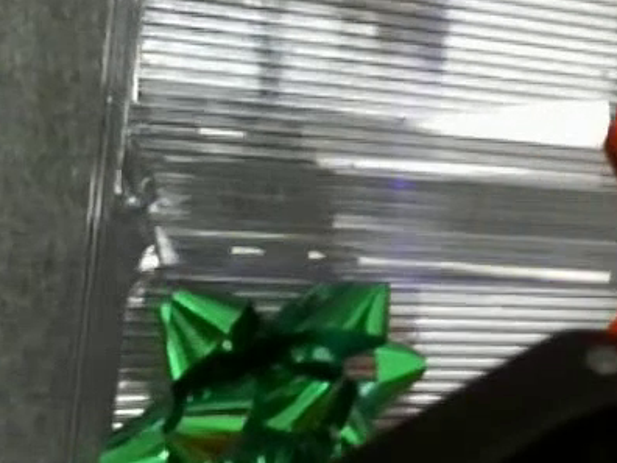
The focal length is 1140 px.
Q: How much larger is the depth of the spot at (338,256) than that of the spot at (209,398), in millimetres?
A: Along the optical axis, the spot at (338,256) is offset behind the spot at (209,398) by 69 millimeters.
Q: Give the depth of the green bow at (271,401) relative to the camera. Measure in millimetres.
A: Along the camera's viewing axis, the green bow at (271,401) is 224 millimeters out.
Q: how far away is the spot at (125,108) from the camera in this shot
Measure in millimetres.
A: The distance from the camera to the spot at (125,108) is 272 millimeters.
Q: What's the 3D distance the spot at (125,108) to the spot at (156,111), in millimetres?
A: Going straight from the spot at (125,108) to the spot at (156,111) covers 7 millimeters.
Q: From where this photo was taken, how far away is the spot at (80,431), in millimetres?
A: Along the camera's viewing axis, the spot at (80,431) is 297 millimeters out.
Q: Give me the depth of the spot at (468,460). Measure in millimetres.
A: Measured from the camera, the spot at (468,460) is 104 millimeters away.
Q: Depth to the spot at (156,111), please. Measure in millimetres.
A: The estimated depth of the spot at (156,111) from the camera is 273 millimeters.
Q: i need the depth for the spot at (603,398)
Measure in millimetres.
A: The spot at (603,398) is at a depth of 111 millimeters.
